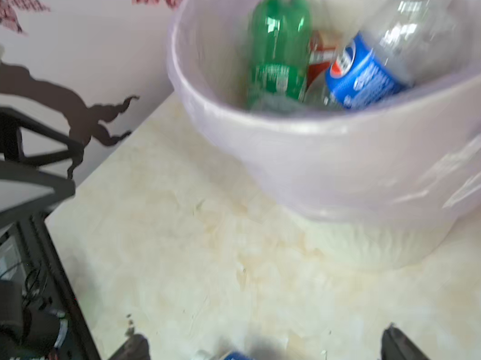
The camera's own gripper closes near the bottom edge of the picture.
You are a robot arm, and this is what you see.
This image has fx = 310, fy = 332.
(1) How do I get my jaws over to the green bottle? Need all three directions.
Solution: Right by 2.1 cm, up by 6.8 cm, forward by 26.0 cm
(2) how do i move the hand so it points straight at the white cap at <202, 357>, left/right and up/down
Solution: Left by 7.0 cm, down by 25.7 cm
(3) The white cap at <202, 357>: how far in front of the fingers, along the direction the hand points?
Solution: Approximately 16.9 cm
